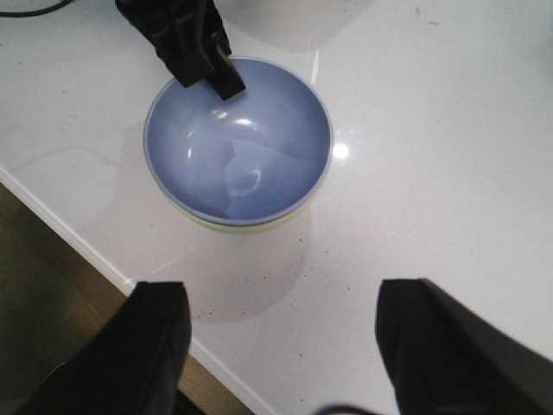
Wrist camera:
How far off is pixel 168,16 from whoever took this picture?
258 millimetres
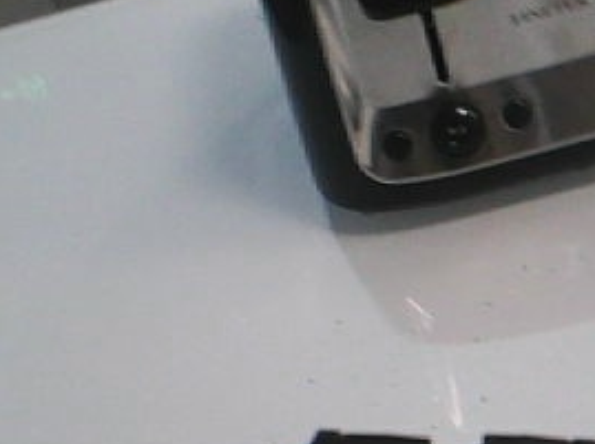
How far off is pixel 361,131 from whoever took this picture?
520 millimetres
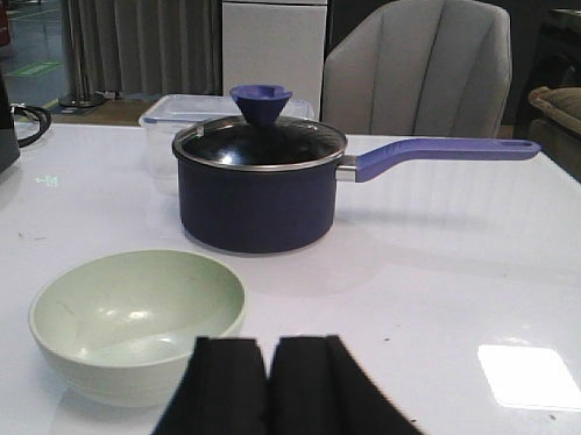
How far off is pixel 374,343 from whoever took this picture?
430 millimetres
